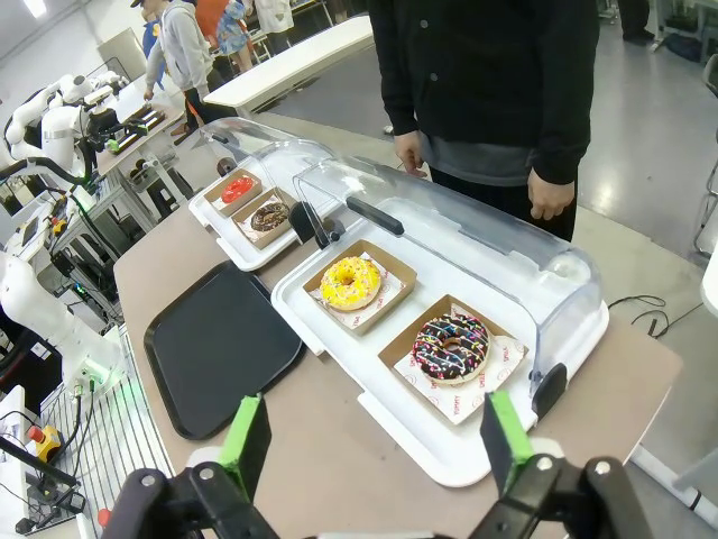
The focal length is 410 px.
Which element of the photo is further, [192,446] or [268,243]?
[268,243]

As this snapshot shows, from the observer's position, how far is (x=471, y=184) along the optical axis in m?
0.88

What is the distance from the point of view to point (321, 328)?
0.60 meters

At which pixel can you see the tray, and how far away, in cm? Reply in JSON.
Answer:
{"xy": [218, 344], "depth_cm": 67.1}

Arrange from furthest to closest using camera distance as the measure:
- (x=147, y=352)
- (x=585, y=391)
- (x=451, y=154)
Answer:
(x=451, y=154) → (x=147, y=352) → (x=585, y=391)

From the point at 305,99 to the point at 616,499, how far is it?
413.2 centimetres

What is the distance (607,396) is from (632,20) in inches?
156.46

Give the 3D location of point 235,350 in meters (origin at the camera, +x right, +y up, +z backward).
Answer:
(-0.207, -0.121, -0.645)

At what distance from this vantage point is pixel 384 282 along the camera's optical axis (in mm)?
611

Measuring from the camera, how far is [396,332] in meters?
0.55

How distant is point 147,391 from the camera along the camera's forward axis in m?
0.65

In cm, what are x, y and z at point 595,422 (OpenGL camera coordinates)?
(26.4, -16.2, -38.1)

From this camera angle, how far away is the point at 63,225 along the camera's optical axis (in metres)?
1.67

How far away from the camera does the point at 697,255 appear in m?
1.22

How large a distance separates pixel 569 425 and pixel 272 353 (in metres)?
0.44

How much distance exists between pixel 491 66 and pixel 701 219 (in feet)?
4.47

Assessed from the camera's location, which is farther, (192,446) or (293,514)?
(192,446)

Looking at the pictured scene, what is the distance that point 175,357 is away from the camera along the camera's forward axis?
68.7cm
